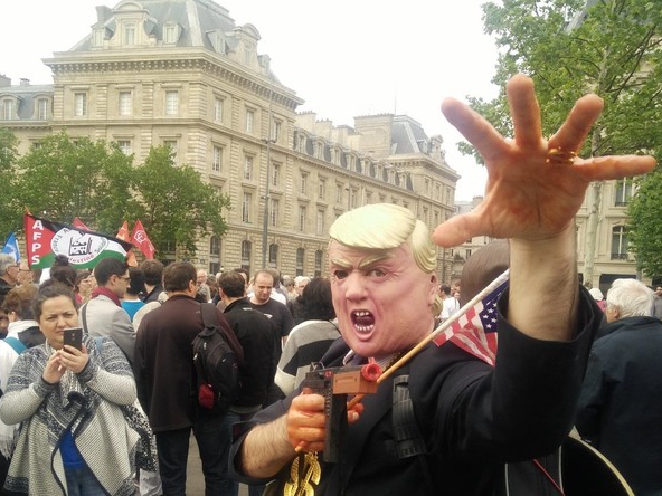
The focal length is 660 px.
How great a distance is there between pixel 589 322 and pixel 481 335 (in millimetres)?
585

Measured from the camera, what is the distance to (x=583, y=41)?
17.2 meters

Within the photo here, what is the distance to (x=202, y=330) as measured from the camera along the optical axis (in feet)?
17.3

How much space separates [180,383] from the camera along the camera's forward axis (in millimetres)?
5284

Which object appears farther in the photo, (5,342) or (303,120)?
(303,120)

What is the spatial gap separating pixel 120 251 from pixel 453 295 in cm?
842

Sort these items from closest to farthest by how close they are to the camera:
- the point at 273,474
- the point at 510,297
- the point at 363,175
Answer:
the point at 510,297
the point at 273,474
the point at 363,175

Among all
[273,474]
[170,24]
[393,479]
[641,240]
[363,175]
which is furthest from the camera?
[363,175]

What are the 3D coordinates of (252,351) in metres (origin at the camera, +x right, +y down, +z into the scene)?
(-0.69, 0.91, 5.75)

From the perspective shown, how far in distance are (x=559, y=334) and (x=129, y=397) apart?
3040mm

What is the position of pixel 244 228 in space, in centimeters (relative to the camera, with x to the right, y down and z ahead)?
(-666, -150, 5009)

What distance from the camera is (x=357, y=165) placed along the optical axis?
67847 millimetres

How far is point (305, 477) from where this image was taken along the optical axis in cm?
181

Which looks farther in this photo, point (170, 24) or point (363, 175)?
point (363, 175)

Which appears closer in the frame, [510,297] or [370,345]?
[510,297]

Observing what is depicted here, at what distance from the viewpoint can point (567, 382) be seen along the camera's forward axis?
3.92ft

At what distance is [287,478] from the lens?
1.96 m

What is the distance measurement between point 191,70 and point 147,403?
140 ft

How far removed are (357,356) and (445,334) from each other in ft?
1.52

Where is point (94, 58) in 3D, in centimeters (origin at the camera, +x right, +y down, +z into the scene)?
(-1682, -1348, 4603)

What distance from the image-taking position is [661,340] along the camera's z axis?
162 inches

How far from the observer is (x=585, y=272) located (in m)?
21.9

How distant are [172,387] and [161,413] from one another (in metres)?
0.23
